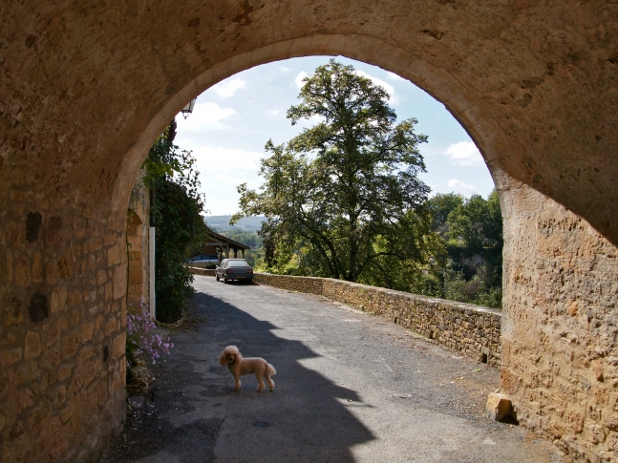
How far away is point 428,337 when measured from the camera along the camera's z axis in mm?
9238

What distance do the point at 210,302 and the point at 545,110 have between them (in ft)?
42.4

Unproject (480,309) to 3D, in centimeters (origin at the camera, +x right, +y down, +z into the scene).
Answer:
(260, 118, 753)

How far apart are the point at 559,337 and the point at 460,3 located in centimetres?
280

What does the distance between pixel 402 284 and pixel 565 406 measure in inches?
800

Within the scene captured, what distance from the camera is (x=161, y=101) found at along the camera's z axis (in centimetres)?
382

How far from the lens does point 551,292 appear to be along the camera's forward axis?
432cm

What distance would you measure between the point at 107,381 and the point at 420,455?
2.54 m

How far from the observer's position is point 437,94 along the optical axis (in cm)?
464

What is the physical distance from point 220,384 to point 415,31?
440 centimetres

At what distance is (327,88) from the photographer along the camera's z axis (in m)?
23.7

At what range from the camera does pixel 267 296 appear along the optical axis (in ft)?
59.5

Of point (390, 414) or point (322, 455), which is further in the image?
point (390, 414)

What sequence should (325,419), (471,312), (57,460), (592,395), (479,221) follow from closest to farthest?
1. (57,460)
2. (592,395)
3. (325,419)
4. (471,312)
5. (479,221)

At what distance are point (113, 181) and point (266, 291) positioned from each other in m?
16.9

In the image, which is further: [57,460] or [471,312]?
[471,312]

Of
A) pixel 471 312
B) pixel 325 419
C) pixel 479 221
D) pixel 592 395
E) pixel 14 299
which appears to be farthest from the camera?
pixel 479 221

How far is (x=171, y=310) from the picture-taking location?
10.4 metres

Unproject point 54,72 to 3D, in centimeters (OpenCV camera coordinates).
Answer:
(-119, -75, 230)

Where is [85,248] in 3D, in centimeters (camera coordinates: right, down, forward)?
(-156, 12, 343)

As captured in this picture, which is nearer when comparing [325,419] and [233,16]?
[233,16]

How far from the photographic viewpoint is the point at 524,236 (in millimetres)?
4750

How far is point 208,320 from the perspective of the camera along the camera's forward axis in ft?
37.2
